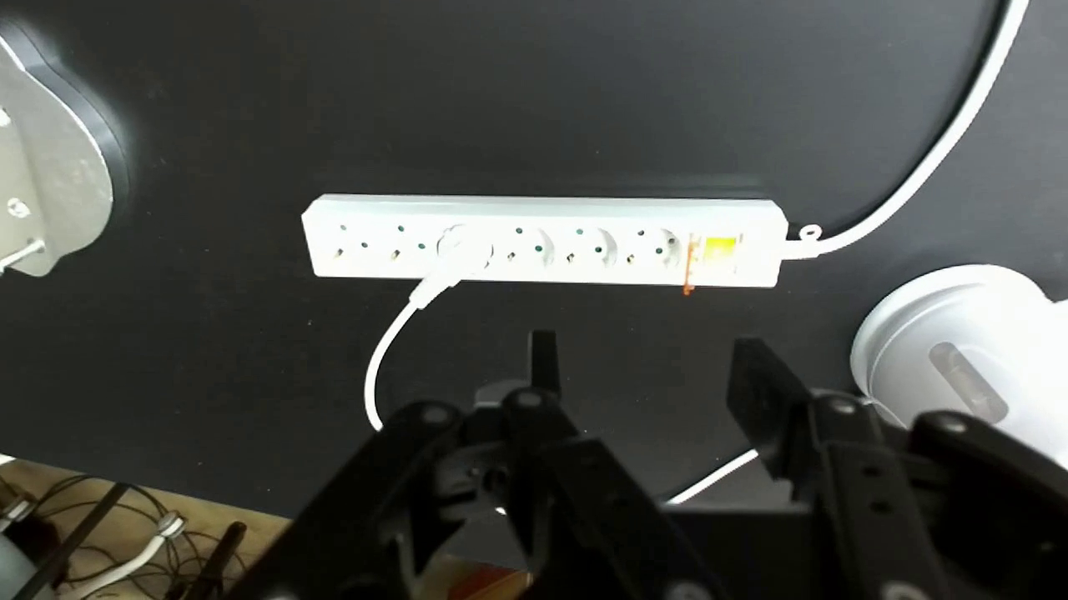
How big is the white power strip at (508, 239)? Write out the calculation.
Actual size ≈ 32.2 cm
Endpoints: (307, 237), (782, 243)
Apparent size = sqrt((782 - 307)^2 + (243 - 237)^2) = 475 px
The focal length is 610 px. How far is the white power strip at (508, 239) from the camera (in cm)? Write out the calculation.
Depth = focal length * actual size / apparent size = 610 * 32.2 / 475 = 41.4 cm
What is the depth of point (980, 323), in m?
0.39
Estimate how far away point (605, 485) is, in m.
0.09
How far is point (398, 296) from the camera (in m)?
0.49
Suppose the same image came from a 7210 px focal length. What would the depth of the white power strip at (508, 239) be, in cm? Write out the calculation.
Depth = focal length * actual size / apparent size = 7210 * 32.2 / 475 = 488.8 cm
